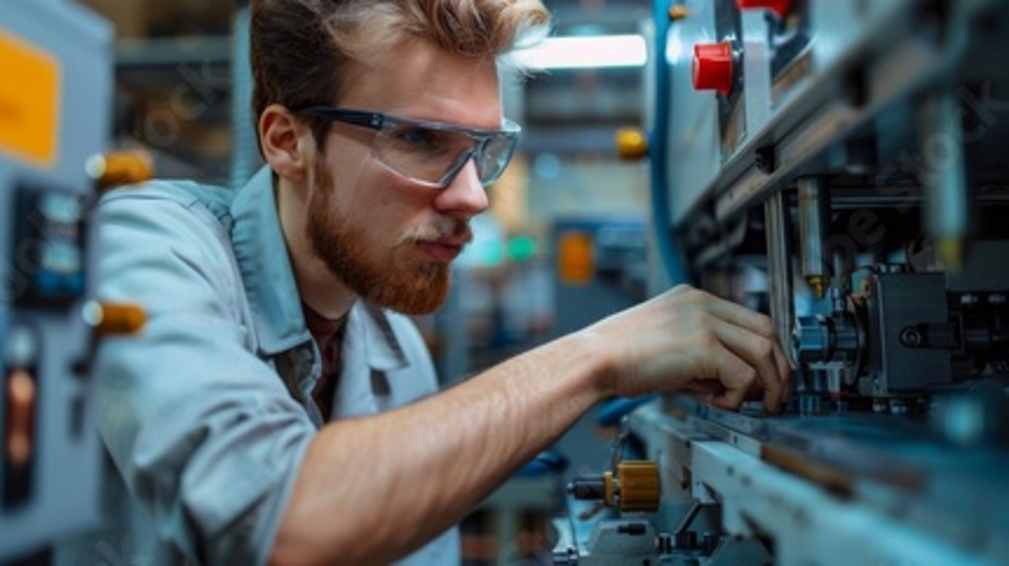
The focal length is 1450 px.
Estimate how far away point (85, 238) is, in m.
0.799
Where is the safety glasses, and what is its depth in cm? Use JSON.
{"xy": [430, 146], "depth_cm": 99.5}
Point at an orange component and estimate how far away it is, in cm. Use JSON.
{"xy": [19, 416], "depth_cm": 76.5}
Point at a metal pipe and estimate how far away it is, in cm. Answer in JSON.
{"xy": [780, 273], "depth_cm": 89.2}
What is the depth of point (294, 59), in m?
1.049
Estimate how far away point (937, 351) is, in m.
0.836
